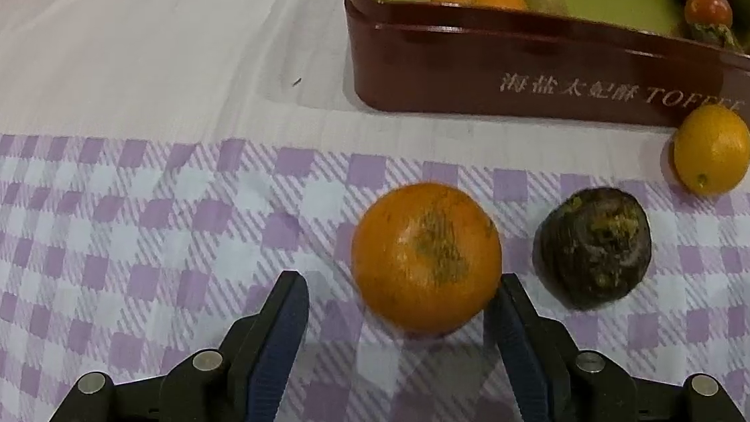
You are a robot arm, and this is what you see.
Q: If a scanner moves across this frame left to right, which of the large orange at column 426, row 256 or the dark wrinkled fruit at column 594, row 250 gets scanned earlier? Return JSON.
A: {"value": "the large orange"}
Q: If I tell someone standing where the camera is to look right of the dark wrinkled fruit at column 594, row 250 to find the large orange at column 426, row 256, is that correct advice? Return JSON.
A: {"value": "no"}
